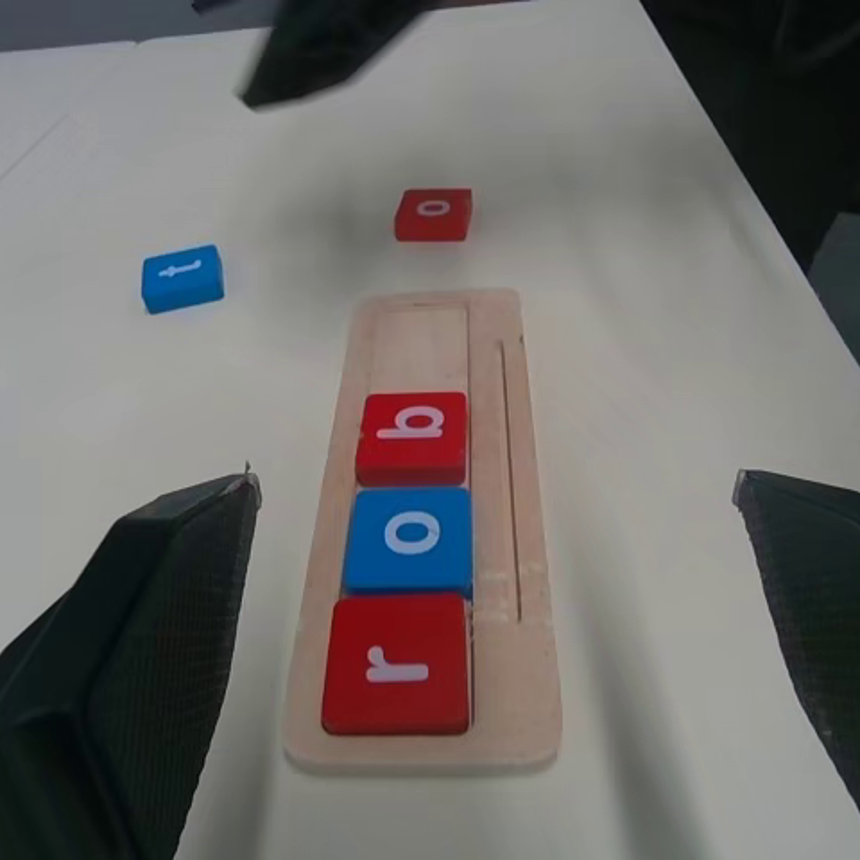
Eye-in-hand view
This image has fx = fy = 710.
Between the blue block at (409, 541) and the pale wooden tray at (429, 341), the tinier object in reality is the blue block.
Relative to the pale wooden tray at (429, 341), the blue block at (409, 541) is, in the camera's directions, 0.00 metres to the left, 0.06 metres down and 0.06 metres back.
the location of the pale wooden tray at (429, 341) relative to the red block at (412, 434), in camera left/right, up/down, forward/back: 0.00 metres to the right, 0.03 metres up and 0.03 metres forward
